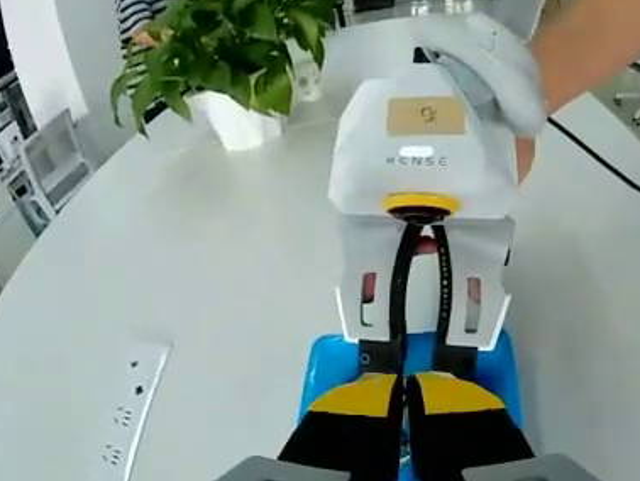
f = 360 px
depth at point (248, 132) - 59.5 cm
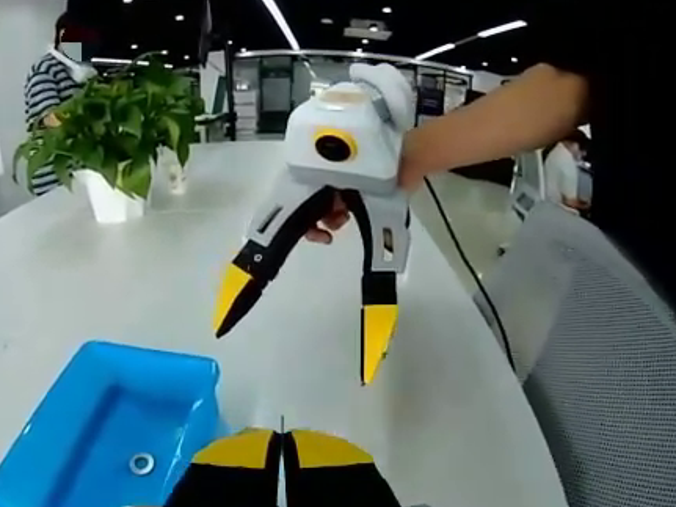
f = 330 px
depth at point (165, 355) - 20.8 cm
